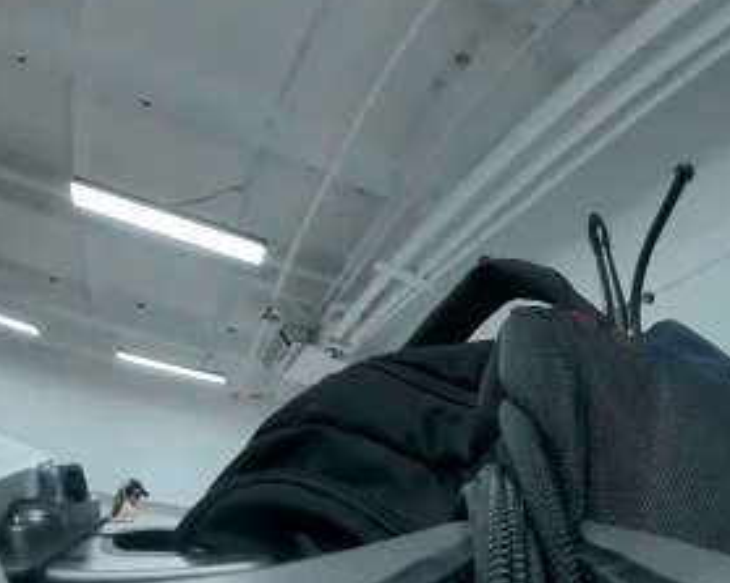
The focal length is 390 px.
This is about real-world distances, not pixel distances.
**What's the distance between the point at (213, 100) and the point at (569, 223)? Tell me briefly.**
~2.34 meters

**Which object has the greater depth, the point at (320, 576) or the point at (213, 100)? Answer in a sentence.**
The point at (213, 100) is farther.

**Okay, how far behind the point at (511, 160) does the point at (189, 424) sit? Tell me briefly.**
About 3.70 meters further away.

